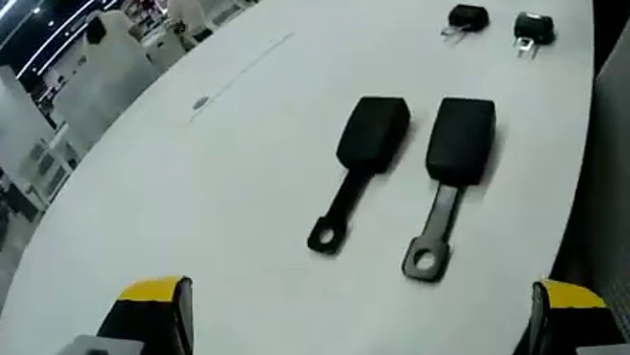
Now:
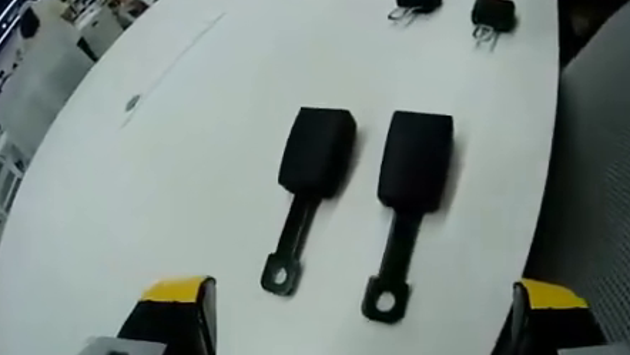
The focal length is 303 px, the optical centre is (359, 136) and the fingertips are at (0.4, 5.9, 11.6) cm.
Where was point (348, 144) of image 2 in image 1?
[402, 129]
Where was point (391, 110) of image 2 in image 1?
[440, 97]
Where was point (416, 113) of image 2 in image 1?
[463, 99]
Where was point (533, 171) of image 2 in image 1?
[568, 159]
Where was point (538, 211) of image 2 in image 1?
[573, 190]
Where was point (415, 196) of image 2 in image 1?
[459, 166]
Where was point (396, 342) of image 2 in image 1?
[435, 301]
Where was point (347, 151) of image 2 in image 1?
[400, 135]
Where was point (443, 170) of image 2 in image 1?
[486, 149]
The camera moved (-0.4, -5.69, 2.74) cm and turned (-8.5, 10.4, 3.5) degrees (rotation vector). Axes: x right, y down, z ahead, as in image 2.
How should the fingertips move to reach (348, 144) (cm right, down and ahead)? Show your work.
In image 1: (402, 129)
Lens distortion: small
With the camera's turn undone = (402, 129) rotated by (8.5, -10.4, -3.5) degrees = (345, 83)
Shift in y = 83 - 144 = -61 px
Pixels from centre = 83 - 136 = -53 px
Depth = (focal length · move down - pixels from centre · move ahead) / shift = (303 · (-5.69) - (-53) · 2.74) / (-61) = (-1724.07 - (-145.22)) / (-61) = -1578.85 / (-61) = 25.9 cm
Right of the camera = (x - centre x) · depth / focal length = (348 - 359) · 25.9 / 303 = -0.9 cm
Down from the camera = (y - centre y) · depth / focal length = (144 - 136) · 25.9 / 303 = 0.7 cm
Offset = (right, down, depth) - fingertips = (-0.9, 0.7, 25.9) - (0.4, 5.9, 11.6) = (-1.3, -5.2, 14.3) cm
Would the fingertips close on that exact spot? no
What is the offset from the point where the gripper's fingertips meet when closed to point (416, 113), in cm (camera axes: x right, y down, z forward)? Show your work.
In image 1: (463, 99)
Lens distortion: small
With the camera's turn undone = (463, 99) rotated by (8.5, -10.4, -3.5) degrees = (403, 50)
Shift in y = 50 - 113 = -63 px
Pixels from centre = 50 - 136 = -86 px
Depth = (focal length · move down - pixels from centre · move ahead) / shift = (303 · (-5.69) - (-86) · 2.74) / (-63) = (-1724.07 - (-235.64)) / (-63) = -1488.43 / (-63) = 23.6 cm
Right of the camera = (x - centre x) · depth / focal length = (416 - 359) · 23.6 / 303 = 4.4 cm
Down from the camera = (y - centre y) · depth / focal length = (113 - 136) · 23.6 / 303 = -1.8 cm
Offset = (right, down, depth) - fingertips = (4.4, -1.8, 23.6) - (0.4, 5.9, 11.6) = (4.0, -7.7, 12.0) cm
Would the fingertips close on that exact spot? no
